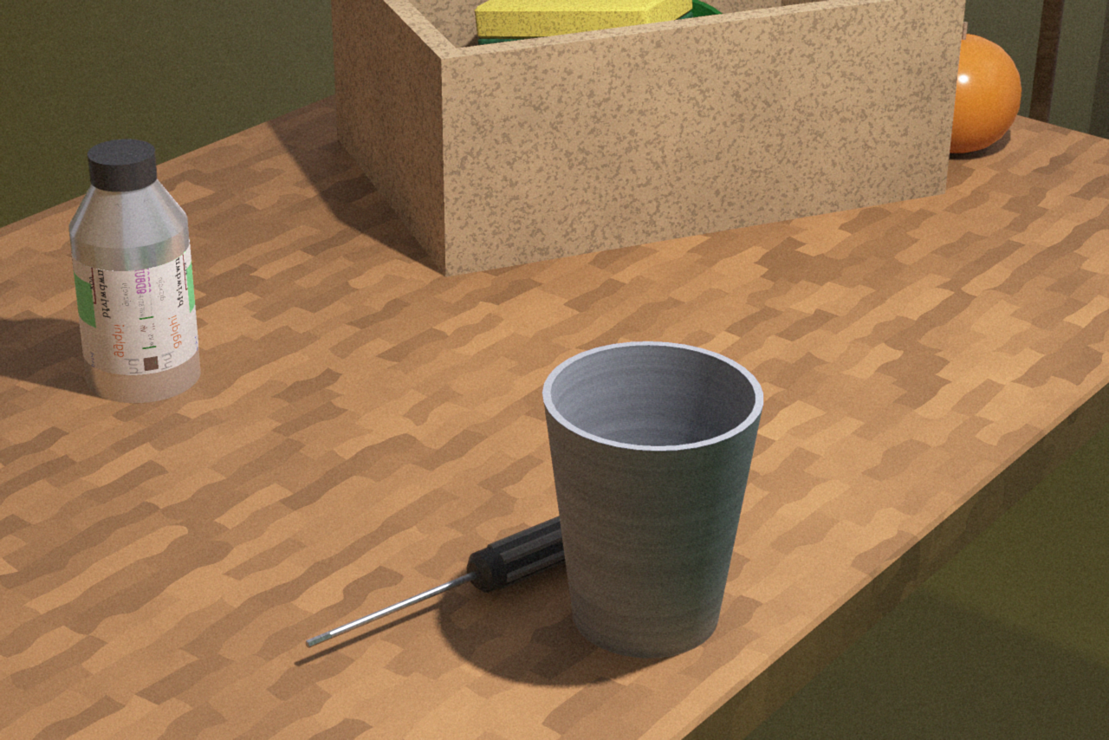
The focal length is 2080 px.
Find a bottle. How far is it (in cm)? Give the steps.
Pixel: (133, 279)
Edge pixels: (120, 139), (144, 402)
Size in pixels = sqrt((144 - 120)^2 + (402 - 139)^2) = 264 px
Real size: about 12.2 cm
Distance from the camera = focal length * real size / size in pixels = 2080 * 12.2 / 264 = 96.1 cm
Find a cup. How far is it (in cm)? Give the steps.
Pixel: (650, 498)
Edge pixels: (645, 341), (687, 651)
Size in pixels = sqrt((687 - 645)^2 + (651 - 341)^2) = 313 px
Real size: about 12.1 cm
Distance from the camera = focal length * real size / size in pixels = 2080 * 12.1 / 313 = 80.4 cm
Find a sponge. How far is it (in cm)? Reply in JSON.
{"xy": [569, 16], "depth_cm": 114.3}
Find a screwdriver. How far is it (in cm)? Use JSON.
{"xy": [485, 570], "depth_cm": 82.8}
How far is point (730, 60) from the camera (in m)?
1.092
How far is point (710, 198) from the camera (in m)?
1.127
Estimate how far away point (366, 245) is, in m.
1.121
